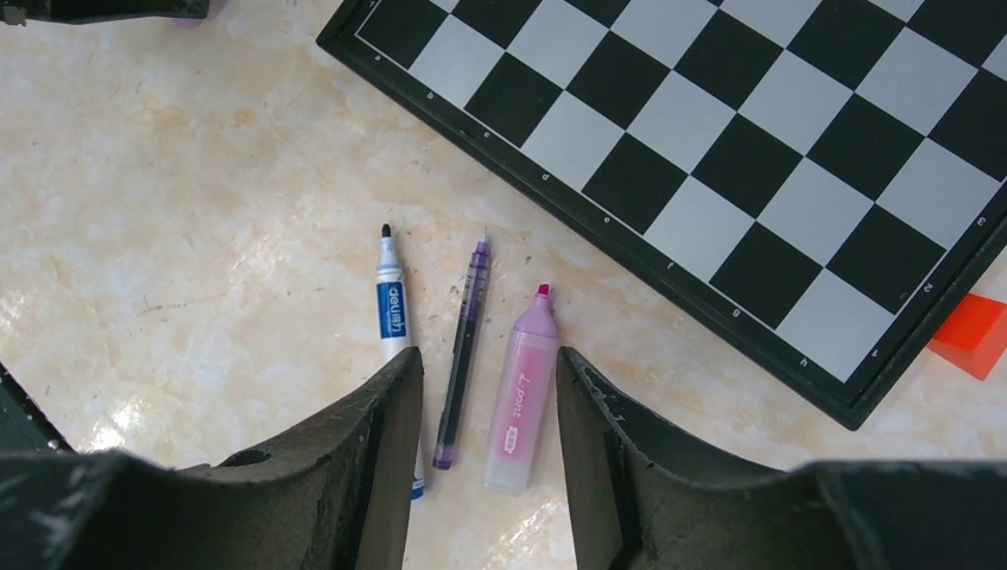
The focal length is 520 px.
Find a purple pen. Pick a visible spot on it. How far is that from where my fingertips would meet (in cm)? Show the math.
Where the fingertips would meet: at (490, 359), depth ≈ 14.9 cm
Purple pen: at (476, 279), depth ≈ 26.1 cm
Forward = object depth - fingertip depth = 26.1 - 14.9 = 11.2 cm
Right of the fingertips ≈ -1.0 cm
Down from the fingertips ≈ -2.5 cm
Distance = √(forward² + right² + down²) = √(11.2² + (-1.0)² + (-2.5)²) = 11.5 cm
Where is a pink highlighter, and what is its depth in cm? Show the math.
Position in the image: (530, 362)
Opposite edges: (502, 491), (547, 284)
Span in pixels = √((547 - 502)² + (491 - 284)²) = 212 px
Physical span ≈ 10.2 cm
Distance = focal length · physical span / span in pixels = 520 · 10.2 / 212 = 25.0 cm
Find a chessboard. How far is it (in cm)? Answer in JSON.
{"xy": [757, 139], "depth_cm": 23.1}
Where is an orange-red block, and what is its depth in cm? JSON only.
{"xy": [970, 339], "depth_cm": 21.4}
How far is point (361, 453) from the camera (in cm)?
7.9
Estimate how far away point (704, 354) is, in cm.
24.9
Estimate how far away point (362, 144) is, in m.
0.280
